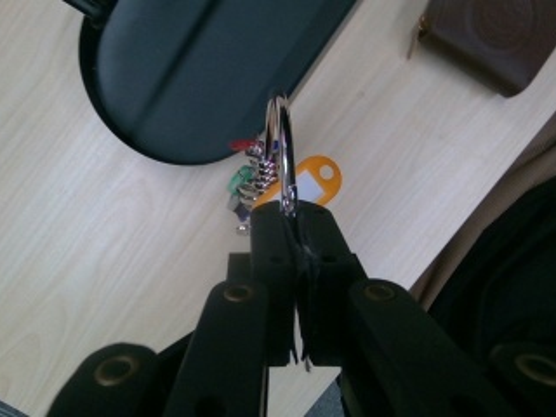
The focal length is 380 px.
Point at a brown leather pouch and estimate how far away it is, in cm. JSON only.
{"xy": [496, 35], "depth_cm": 28.9}
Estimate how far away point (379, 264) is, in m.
0.345
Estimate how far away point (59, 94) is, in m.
0.294
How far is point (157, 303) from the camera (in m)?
0.332
